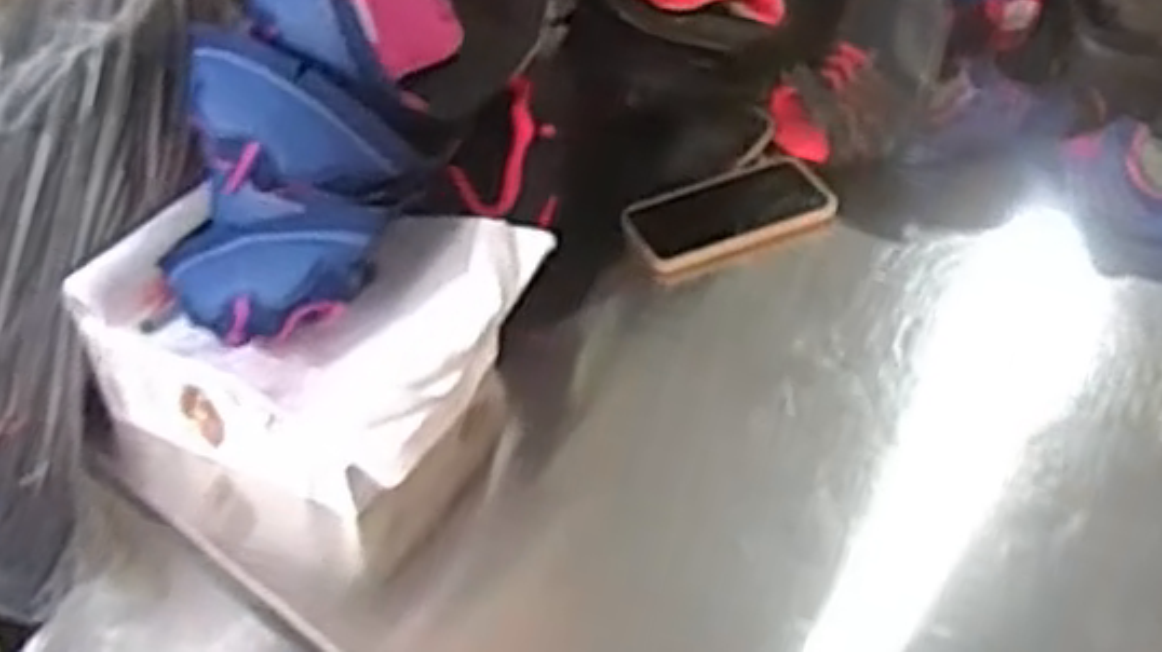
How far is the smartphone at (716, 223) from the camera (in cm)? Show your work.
Edge pixels: (631, 246), (825, 183)
Actual size across the view ≈ 16.4 cm
Apparent size = √((825 - 631)² + (246 - 183)²) = 204 px
Focal length ≈ 1420 px
Distance from the camera = focal length × actual size / apparent size = 1420 × 16.4 / 204 = 114.2 cm
